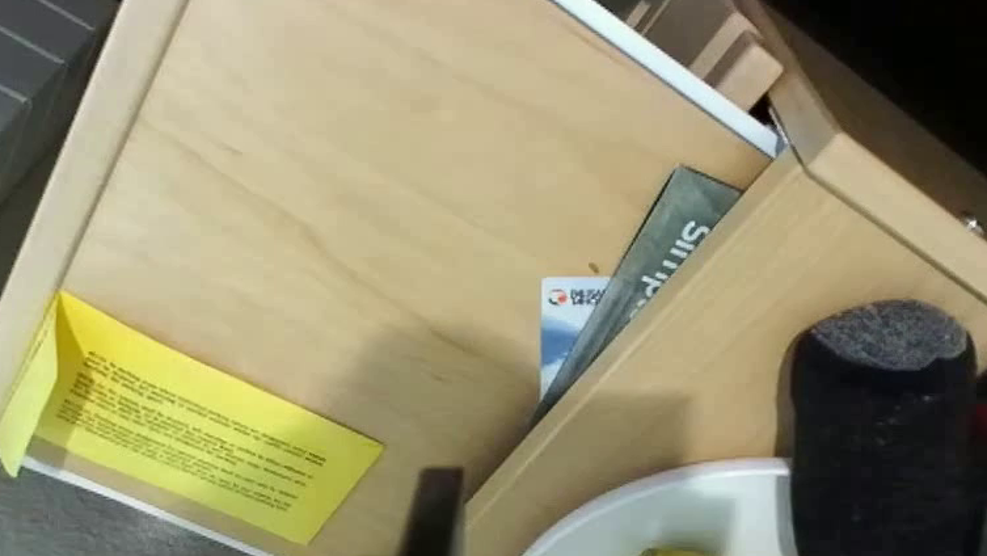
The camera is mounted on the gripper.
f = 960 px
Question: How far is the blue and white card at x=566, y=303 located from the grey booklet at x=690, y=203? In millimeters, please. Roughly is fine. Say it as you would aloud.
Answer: Seventy-three millimetres

